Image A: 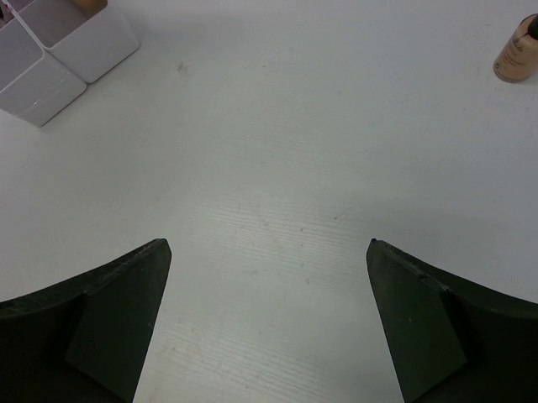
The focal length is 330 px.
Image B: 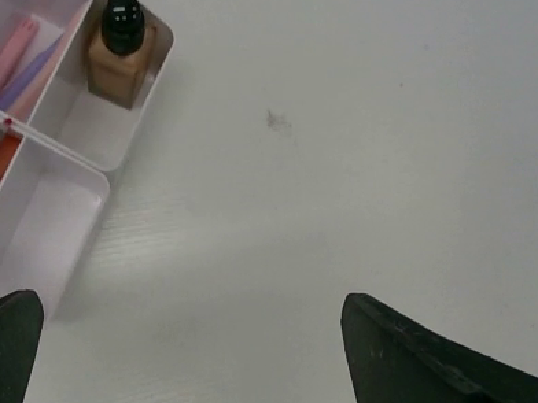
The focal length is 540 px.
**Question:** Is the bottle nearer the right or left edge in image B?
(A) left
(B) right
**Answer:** (A)

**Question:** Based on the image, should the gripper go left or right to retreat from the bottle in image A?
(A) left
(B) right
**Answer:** (A)

